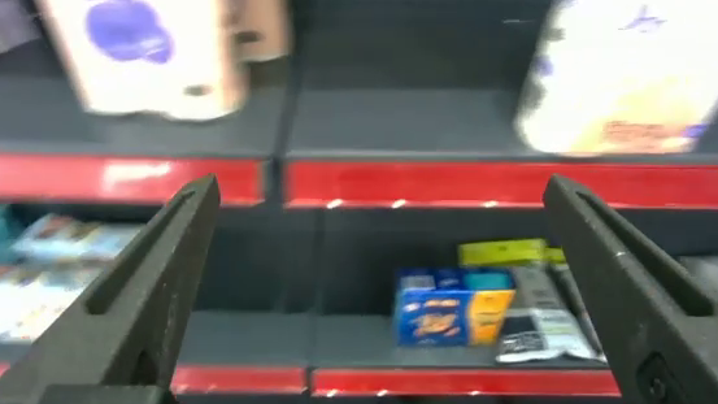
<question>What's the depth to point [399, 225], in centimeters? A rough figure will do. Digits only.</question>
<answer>82</answer>
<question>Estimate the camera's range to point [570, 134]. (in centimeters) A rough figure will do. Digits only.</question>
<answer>37</answer>
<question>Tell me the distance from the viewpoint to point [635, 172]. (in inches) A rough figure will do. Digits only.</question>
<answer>15</answer>
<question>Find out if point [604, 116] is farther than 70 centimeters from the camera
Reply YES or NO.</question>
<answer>NO</answer>
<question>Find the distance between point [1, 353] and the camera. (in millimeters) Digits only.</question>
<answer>610</answer>
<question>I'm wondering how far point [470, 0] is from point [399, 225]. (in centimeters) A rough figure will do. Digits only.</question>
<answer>41</answer>
